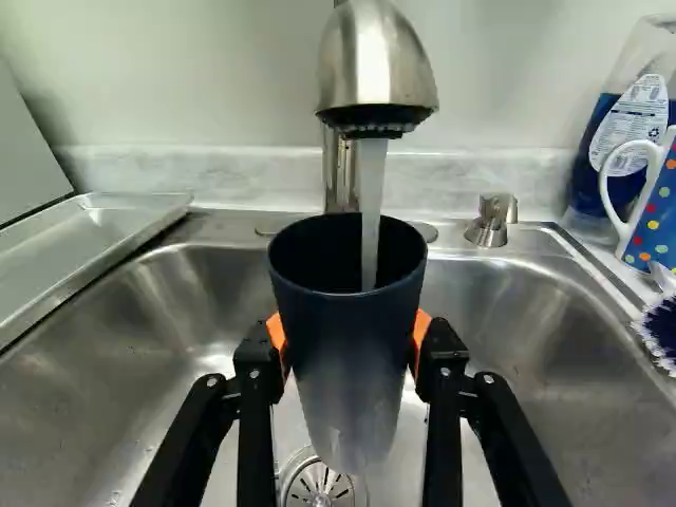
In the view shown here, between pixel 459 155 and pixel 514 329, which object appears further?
pixel 459 155

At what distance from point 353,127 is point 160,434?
44.1cm

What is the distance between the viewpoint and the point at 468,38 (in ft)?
0.997

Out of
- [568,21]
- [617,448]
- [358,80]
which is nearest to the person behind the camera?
[358,80]

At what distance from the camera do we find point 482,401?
0.368 feet

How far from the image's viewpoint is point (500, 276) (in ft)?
1.005

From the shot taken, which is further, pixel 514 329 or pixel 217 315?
pixel 217 315

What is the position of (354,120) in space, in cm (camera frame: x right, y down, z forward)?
(0.3, -5.5, 9.4)

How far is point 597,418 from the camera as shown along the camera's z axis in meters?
0.227

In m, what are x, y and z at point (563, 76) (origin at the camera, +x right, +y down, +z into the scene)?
(0.277, -0.243, 0.310)

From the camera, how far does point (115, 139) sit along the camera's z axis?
427 millimetres

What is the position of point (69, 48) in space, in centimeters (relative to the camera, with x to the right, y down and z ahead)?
(-41.8, -33.0, 35.3)

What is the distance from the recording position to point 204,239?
355mm

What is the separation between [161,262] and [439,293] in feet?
1.219

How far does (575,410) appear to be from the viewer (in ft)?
0.829

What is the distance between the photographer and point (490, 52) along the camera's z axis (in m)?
0.309

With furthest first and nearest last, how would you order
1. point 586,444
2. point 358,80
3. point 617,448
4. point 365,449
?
point 586,444 → point 617,448 → point 365,449 → point 358,80

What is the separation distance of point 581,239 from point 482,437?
353mm

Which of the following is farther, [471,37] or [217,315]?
[217,315]

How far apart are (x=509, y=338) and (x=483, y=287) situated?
79 millimetres

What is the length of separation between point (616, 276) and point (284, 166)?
1.479 ft

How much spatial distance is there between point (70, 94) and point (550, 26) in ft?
2.308

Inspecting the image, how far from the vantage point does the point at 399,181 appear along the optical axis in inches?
15.33
